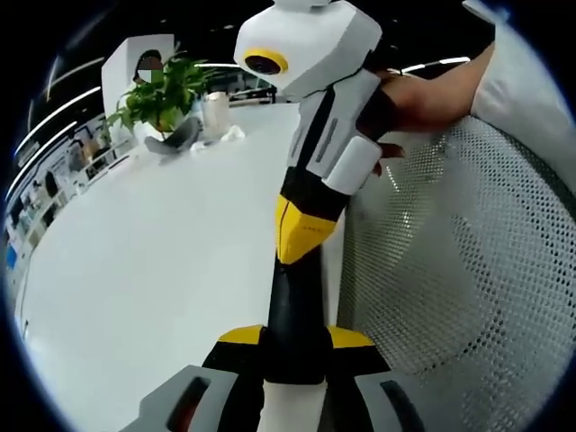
closer one (the spot at pixel (176,346), the spot at pixel (219,284)):
The spot at pixel (176,346).
depth of the spot at pixel (227,212):
0.22 m.
the spot at pixel (321,236) camera depth:
0.11 m.
camera depth of the spot at pixel (202,193):
0.25 m.
